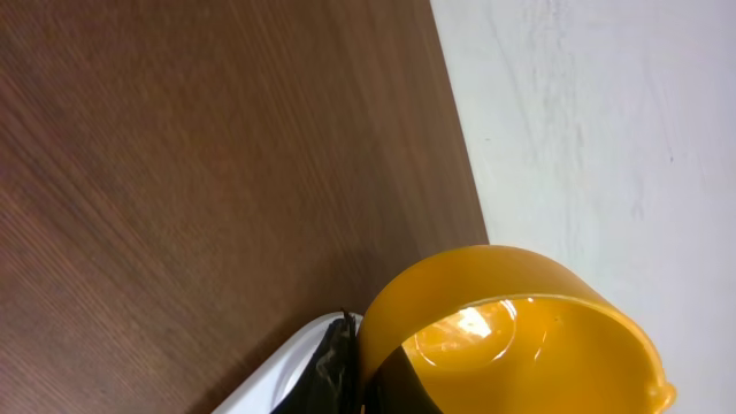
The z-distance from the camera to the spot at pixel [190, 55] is 272mm.
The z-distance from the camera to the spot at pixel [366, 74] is 389mm.
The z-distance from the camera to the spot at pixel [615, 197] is 424mm.
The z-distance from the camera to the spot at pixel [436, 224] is 495mm.
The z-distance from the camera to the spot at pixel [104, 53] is 237mm.
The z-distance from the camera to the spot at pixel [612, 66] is 357mm.
